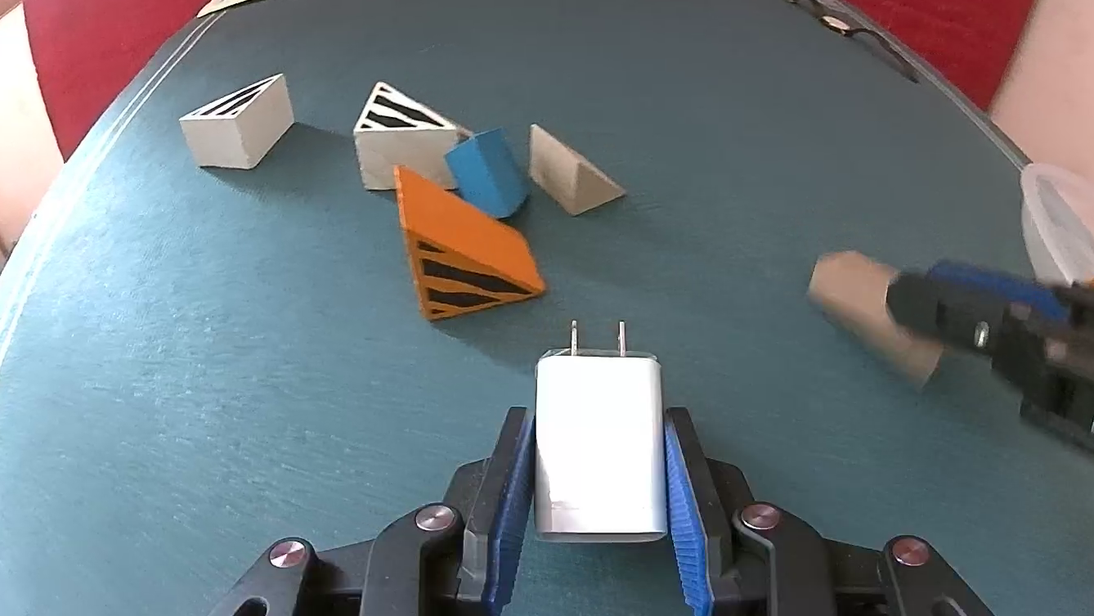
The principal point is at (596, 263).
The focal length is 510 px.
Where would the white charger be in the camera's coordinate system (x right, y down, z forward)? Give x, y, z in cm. (-0.1, 3.4, 10.7)
